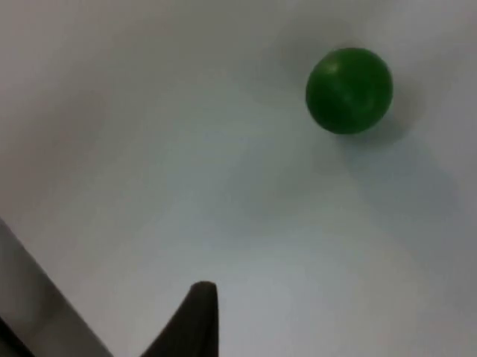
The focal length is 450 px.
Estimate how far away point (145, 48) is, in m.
0.27
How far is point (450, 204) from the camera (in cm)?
25.5
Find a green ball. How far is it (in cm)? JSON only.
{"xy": [350, 83], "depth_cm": 22.3}
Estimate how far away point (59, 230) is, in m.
0.28
